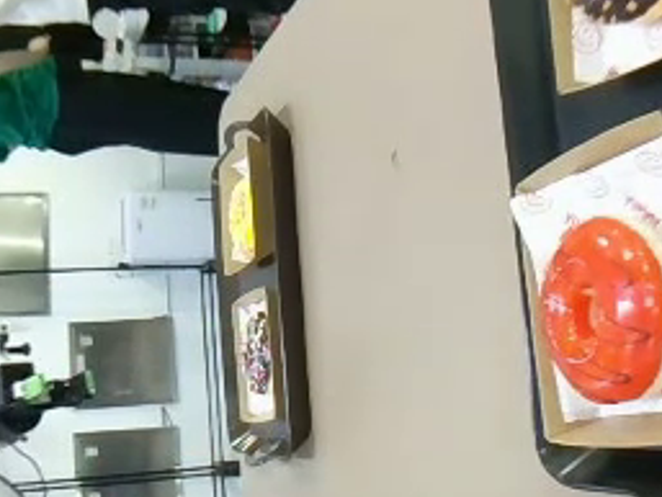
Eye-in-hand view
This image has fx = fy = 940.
> Please compare the surface at 519,403 and the surface at 441,436 and say which is nearer to the camera. Format: JSON
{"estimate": "surface at 519,403"}
> closer to camera: the surface at 207,413 or the surface at 261,253? Format: JSON
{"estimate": "surface at 261,253"}
> Which of the surface at 650,359 and the surface at 537,70 is at the greater distance from the camera? Format: JSON
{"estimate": "surface at 537,70"}
